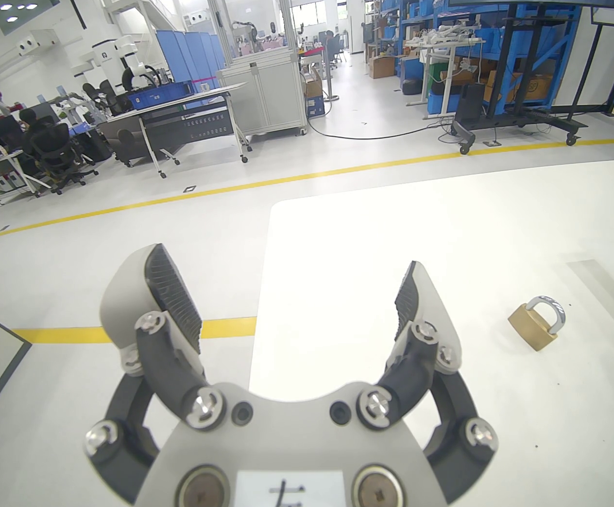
the padlock @ 533,329 depth estimate ... 0.8 ft.
real distance the padlock @ 533,329 to the spot at 60,74 ... 24.9 ft.
the spot at 60,74 depth (from camera) ... 13.4 ft.
the spot at 236,78 camera distance ... 8.8 ft.
measured depth of the spot at 216,83 ... 10.2 ft.
estimated depth of the spot at 490,70 ... 7.5 ft.
the spot at 314,68 depth value ... 11.3 ft.
more distant: the spot at 297,95 or the spot at 494,422 ... The spot at 297,95.
